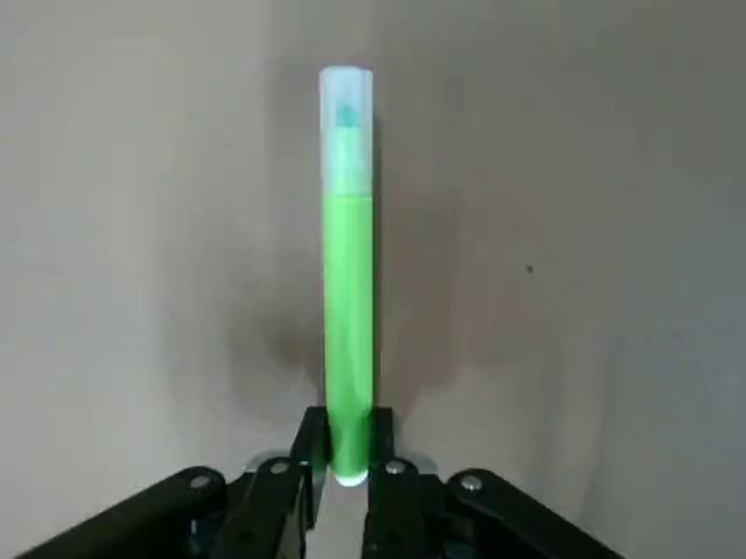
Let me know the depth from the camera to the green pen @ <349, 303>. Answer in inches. About 5.2 in.
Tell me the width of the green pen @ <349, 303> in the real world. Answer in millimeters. That'd be about 15 mm.
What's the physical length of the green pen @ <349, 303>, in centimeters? around 12.4 cm
